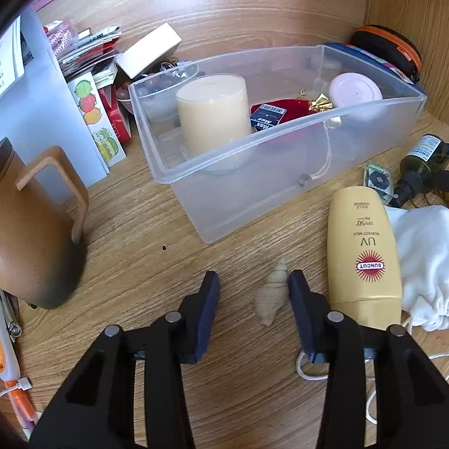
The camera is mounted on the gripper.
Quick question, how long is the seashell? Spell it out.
Three centimetres.
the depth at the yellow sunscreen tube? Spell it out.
Eleven centimetres.
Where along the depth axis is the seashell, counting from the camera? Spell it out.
Twelve centimetres.
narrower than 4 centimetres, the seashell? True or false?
True.
